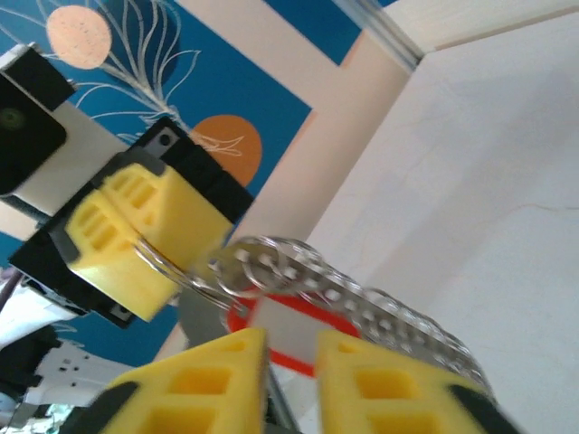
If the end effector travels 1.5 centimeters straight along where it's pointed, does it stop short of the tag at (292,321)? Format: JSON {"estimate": true}
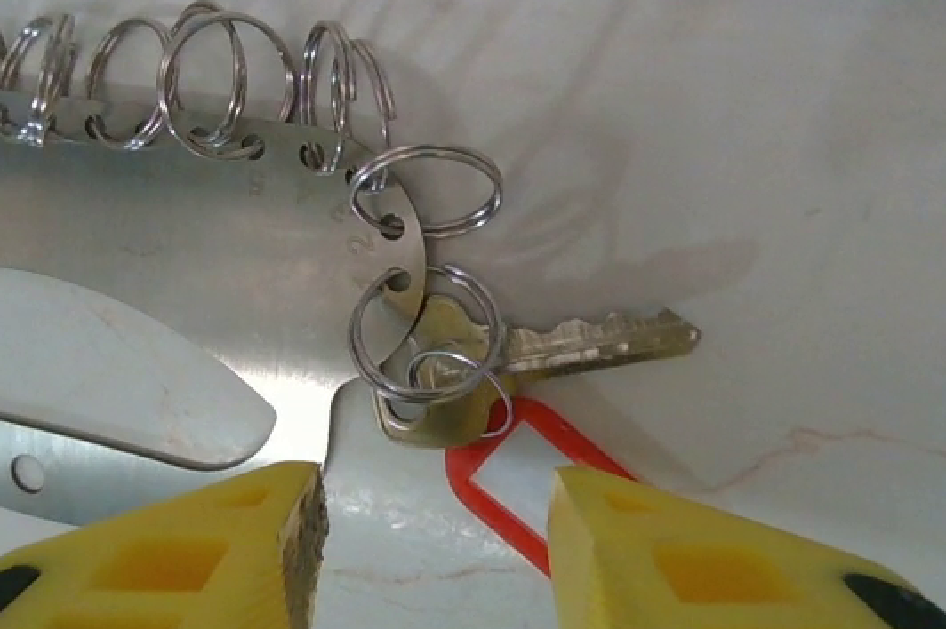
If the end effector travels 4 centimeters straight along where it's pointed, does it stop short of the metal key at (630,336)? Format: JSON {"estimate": false}
